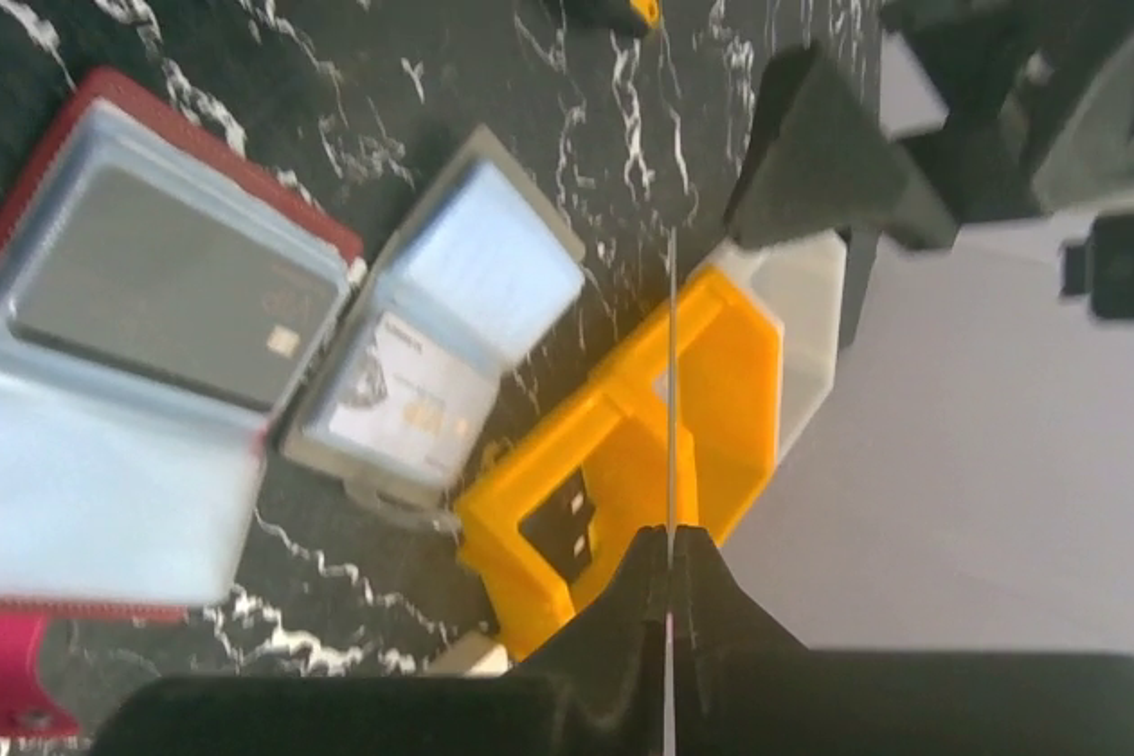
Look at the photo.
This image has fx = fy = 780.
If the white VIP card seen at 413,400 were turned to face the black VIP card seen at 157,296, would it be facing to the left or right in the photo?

left

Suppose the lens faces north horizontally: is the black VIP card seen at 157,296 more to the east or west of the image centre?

west

